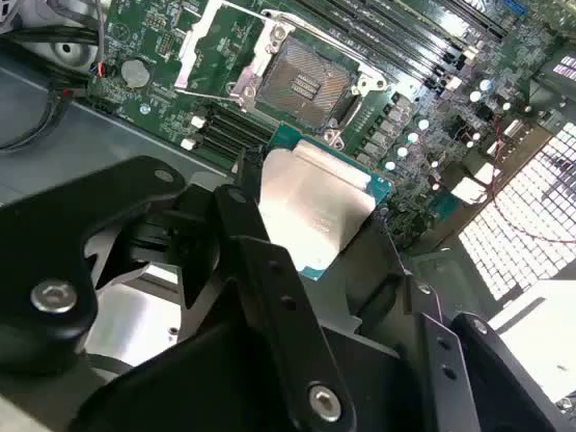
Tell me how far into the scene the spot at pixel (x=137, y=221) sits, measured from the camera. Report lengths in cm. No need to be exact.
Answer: The depth of the spot at pixel (x=137, y=221) is 10 centimetres.
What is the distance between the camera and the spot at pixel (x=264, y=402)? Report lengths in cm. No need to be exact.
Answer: The camera is separated from the spot at pixel (x=264, y=402) by 7 centimetres.
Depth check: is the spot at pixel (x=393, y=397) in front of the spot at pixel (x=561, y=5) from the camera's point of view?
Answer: yes
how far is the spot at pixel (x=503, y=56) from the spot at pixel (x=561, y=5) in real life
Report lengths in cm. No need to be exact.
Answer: The straight-line distance between the spot at pixel (x=561, y=5) and the spot at pixel (x=503, y=56) is 8 centimetres.
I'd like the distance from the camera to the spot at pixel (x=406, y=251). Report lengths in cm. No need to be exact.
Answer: Looking through the camera, the spot at pixel (x=406, y=251) is about 39 centimetres away.
